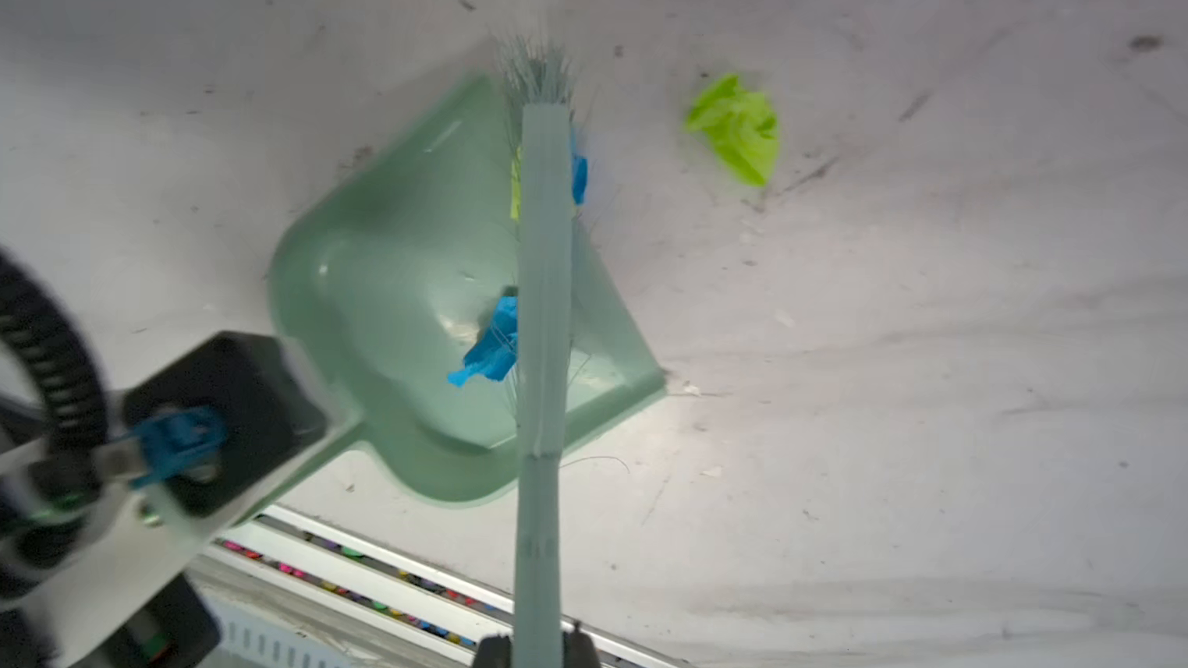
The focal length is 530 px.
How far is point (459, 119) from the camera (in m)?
0.22
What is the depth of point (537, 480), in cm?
9.9
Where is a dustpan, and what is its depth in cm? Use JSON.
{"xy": [390, 316], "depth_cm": 25.2}
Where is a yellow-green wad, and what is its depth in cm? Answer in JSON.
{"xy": [735, 129], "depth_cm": 19.6}
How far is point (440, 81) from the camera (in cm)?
21.5
